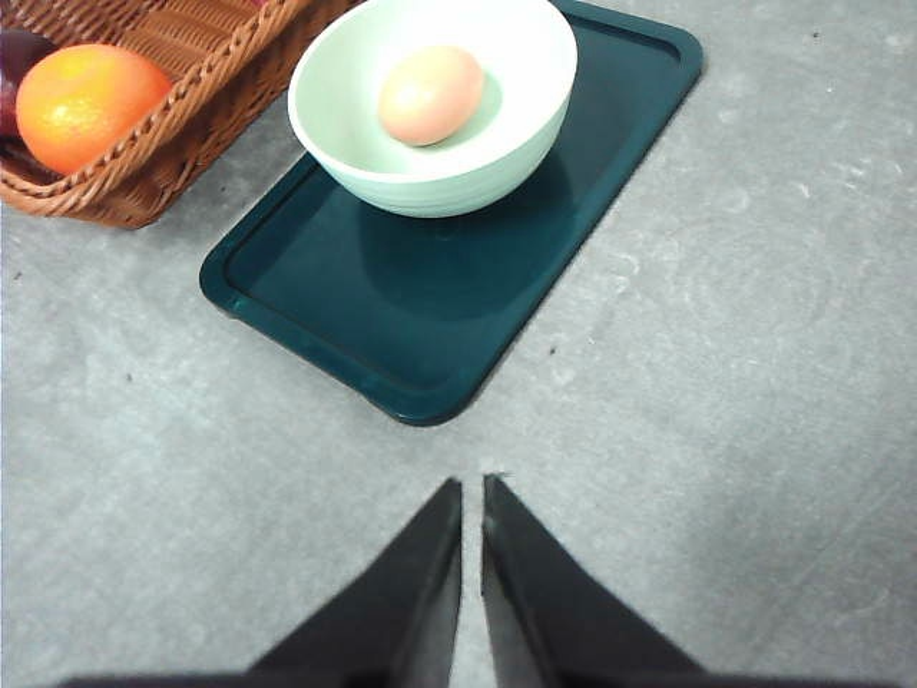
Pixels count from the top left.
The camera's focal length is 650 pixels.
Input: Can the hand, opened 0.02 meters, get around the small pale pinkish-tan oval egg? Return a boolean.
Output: False
